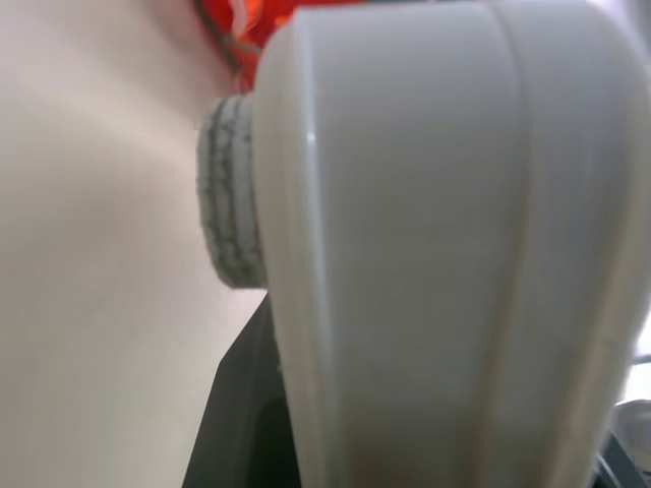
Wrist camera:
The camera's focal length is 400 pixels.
[request] What is the distance between the camera and the spot at (376, 38)?
A. 0.048 meters B. 0.023 meters C. 0.101 meters
[reply] A
[request] How far does the camera sit from the spot at (363, 119)?
A. 0.046 meters B. 0.075 meters
[reply] A
[request] Range to the spot at (395, 240)?
A. 0.100 meters B. 0.048 meters
[reply] B
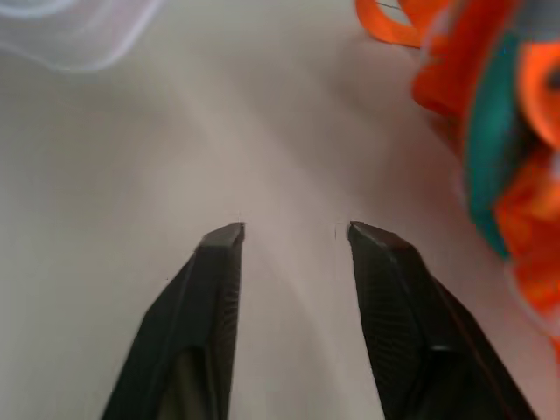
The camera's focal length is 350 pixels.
[request] What is the distance between the camera and the spot at (408, 403)?
A. 0.119 meters B. 0.063 meters
[reply] B
[request] How far does the camera sit from the spot at (181, 296)?
A. 0.039 meters B. 0.064 meters C. 0.023 meters D. 0.106 meters
[reply] B
[request] Range to the spot at (221, 398)?
A. 0.066 meters B. 0.023 meters C. 0.039 meters D. 0.013 meters
[reply] A
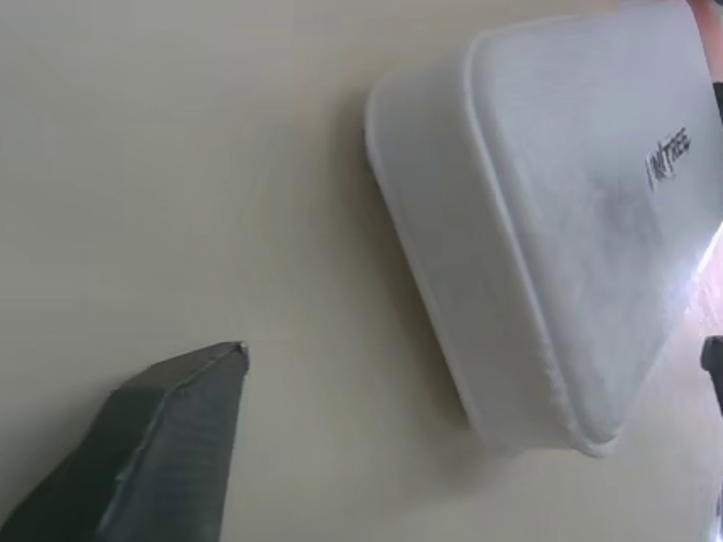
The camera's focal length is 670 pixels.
[request] What is the distance between the camera and the spot at (642, 171)?
A. 0.105 meters B. 0.154 meters
[reply] B
[request] How far does the camera sit from the spot at (461, 383)?
A. 0.126 meters B. 0.060 meters
[reply] A
[request] Range to the spot at (579, 309)?
A. 0.039 meters B. 0.067 meters C. 0.115 meters D. 0.199 meters
[reply] C
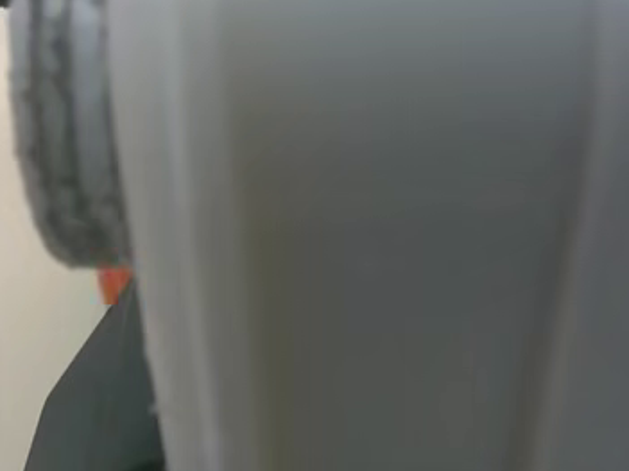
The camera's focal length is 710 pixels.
[request] What is the distance between the camera and the spot at (570, 418)?
A. 0.054 meters B. 0.038 meters
[reply] A
[request] How far does the camera sit from the spot at (289, 34)?
A. 0.021 meters B. 0.042 meters C. 0.169 meters D. 0.084 meters
[reply] B
[request] Range to the spot at (534, 378)?
A. 0.036 meters B. 0.052 meters C. 0.077 meters D. 0.024 meters
[reply] B
